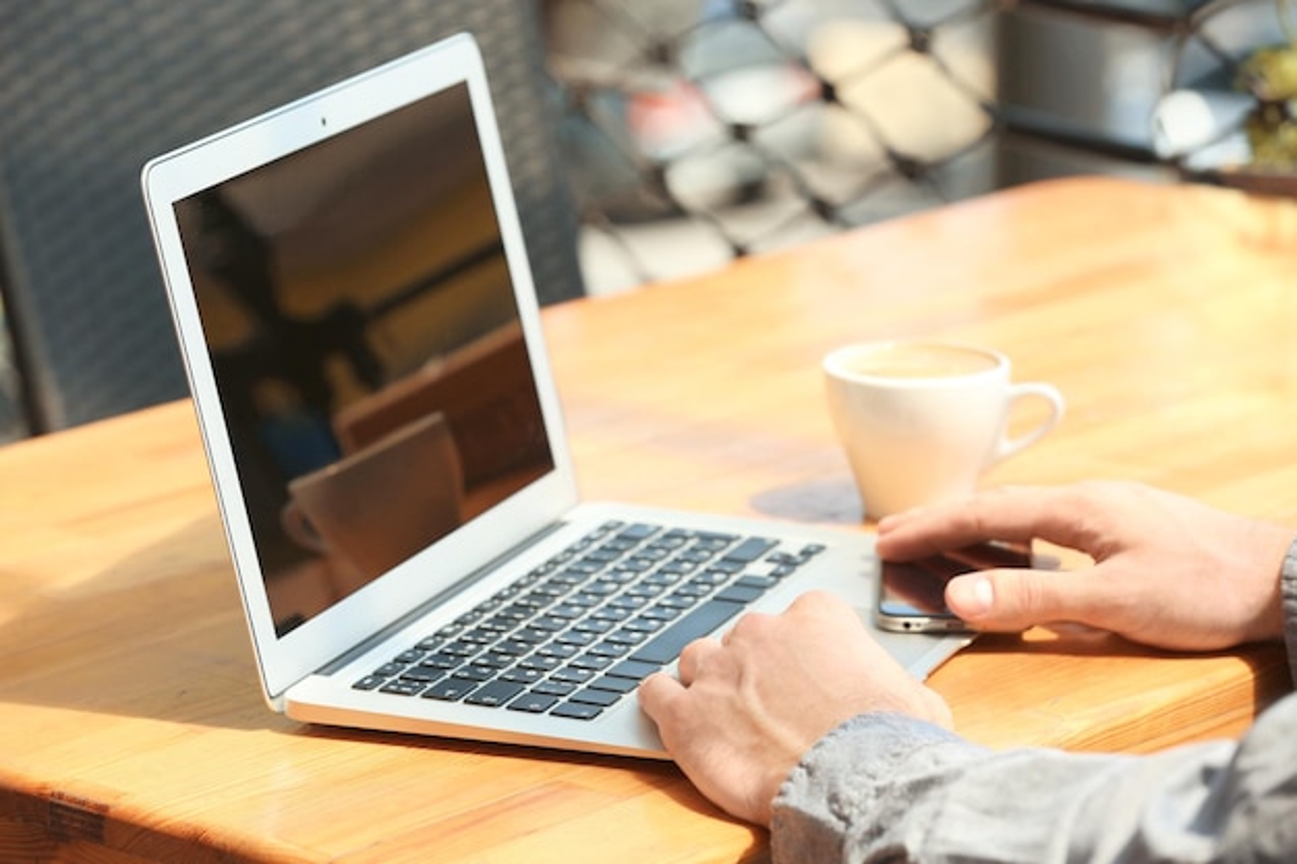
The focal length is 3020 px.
**Question:** Say the depth of the smartphone. Report lengths in m. Number only.
**Answer:** 1.44

**Question:** Say the depth of the white ceramic cup. Report lengths in m. Number only.
**Answer:** 1.53

**Question:** Say the depth of the point at x=268, y=367. Report lengths in m. Number only.
**Answer:** 1.38

**Question:** Say the depth of the laptop located at x=434, y=434. Report lengths in m. Number only.
**Answer:** 1.48

**Question:** Say the depth of the keyboard key located at x=686, y=632. Report lengths in m. Number only.
**Answer:** 1.40

**Question:** Say the depth of the laptop keyboard. Report lengths in m. Number only.
**Answer:** 1.42

**Question:** How much distance lies between the keyboard key located at x=686, y=632 and the laptop located at x=434, y=434, point to point (m)? Number only.
**Answer:** 0.17

**Question:** The smartphone located at x=929, y=587 from the laptop keyboard located at x=589, y=622, distance (m)? Number only.
**Answer:** 0.16

